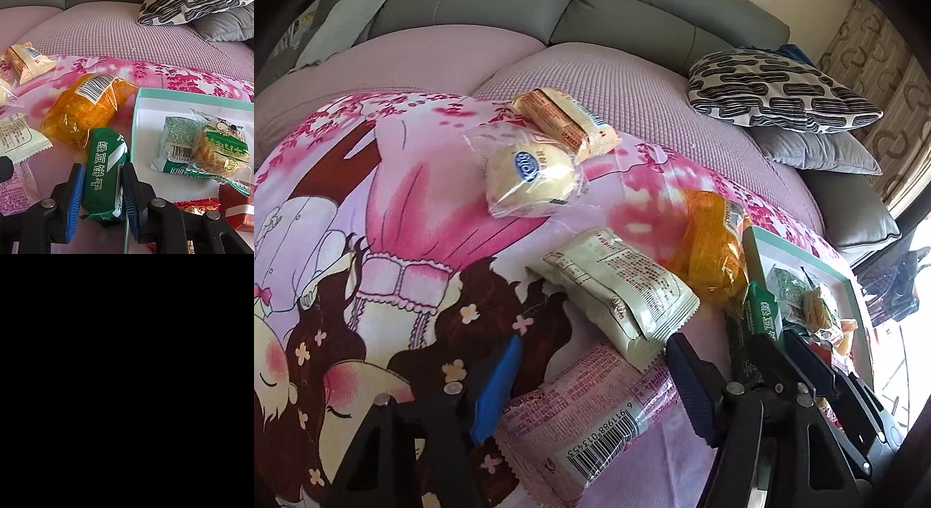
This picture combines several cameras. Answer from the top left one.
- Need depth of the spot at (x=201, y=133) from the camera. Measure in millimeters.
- Around 143 mm.
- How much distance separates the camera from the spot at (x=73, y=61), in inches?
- Around 11.1 in.
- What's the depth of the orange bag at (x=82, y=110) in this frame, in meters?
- Around 0.159 m.
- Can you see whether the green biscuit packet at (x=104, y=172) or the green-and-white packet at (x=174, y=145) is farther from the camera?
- The green-and-white packet.
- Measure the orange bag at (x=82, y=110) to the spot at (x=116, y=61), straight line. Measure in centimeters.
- Around 16.1 cm.
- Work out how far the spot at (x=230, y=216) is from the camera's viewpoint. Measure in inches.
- Around 4.9 in.
